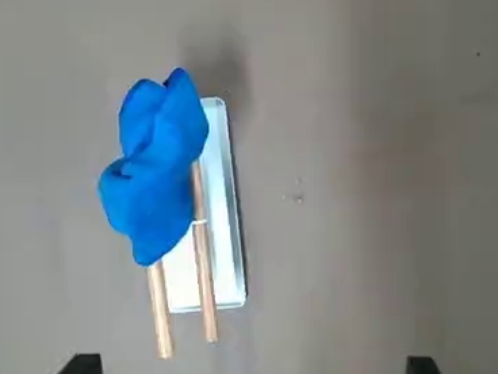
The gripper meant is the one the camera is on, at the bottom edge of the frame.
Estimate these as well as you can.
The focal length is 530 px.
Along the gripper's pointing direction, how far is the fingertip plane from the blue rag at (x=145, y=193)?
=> about 27.7 cm
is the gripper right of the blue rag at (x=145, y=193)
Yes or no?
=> yes
